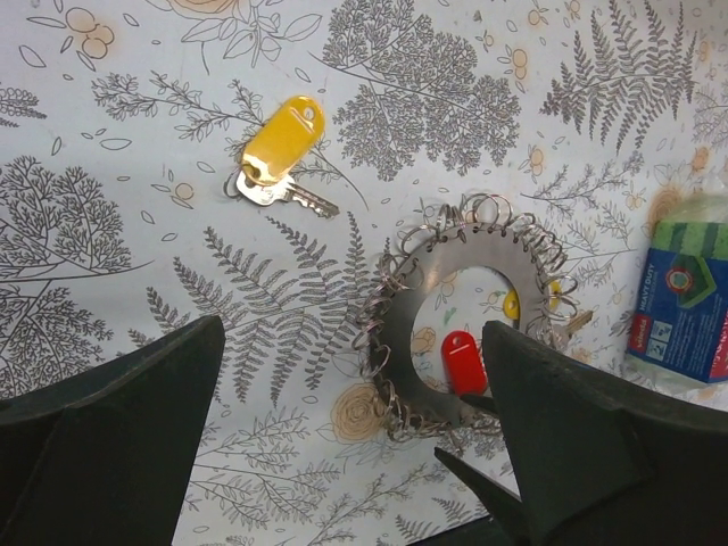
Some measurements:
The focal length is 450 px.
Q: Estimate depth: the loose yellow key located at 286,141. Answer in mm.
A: 207
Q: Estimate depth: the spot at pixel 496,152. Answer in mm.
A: 266
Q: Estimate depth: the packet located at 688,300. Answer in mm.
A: 328
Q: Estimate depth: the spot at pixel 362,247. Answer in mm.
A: 242
